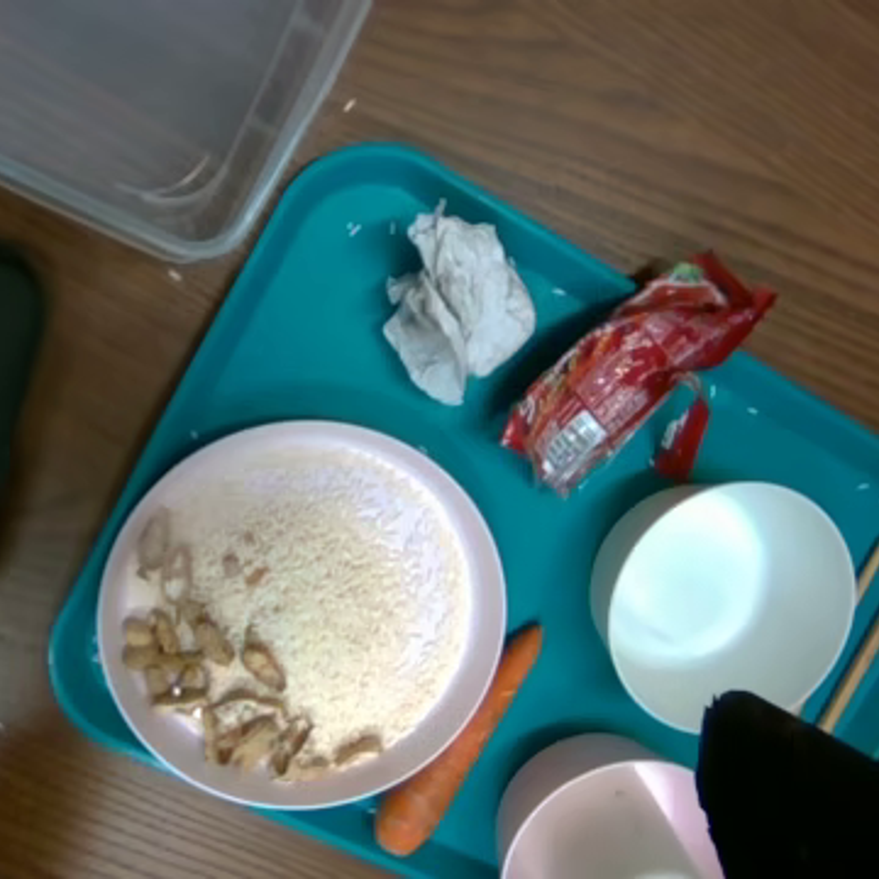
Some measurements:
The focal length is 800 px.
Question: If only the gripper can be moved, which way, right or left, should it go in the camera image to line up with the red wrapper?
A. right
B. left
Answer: A.

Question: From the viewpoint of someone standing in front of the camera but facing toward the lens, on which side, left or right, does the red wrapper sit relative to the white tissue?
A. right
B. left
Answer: B.

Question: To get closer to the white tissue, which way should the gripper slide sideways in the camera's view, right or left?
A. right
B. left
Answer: A.

